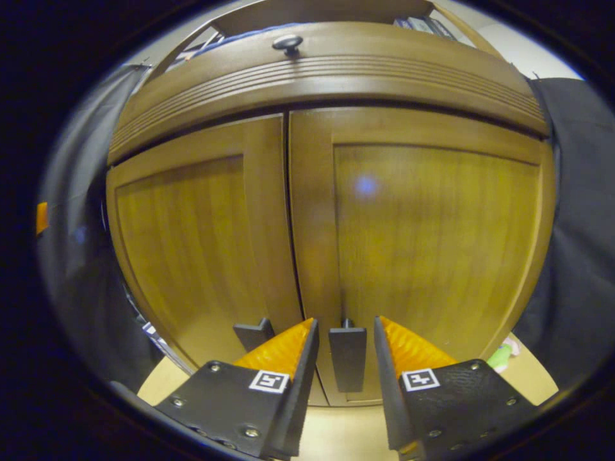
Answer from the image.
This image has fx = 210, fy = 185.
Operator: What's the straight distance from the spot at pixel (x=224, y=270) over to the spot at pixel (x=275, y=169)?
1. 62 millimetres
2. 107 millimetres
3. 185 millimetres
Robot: 2
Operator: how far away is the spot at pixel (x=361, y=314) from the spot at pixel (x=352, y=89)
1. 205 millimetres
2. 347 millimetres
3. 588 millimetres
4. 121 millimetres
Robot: 1
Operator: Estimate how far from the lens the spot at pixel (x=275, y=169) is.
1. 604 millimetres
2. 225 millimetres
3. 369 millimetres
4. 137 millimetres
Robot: 4
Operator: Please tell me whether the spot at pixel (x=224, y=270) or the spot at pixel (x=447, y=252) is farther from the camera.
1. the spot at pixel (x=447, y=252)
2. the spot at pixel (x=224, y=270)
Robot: 2
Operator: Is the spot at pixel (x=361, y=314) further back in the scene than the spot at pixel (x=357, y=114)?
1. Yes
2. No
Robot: 1
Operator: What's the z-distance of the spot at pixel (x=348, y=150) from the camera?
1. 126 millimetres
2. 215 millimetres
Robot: 1
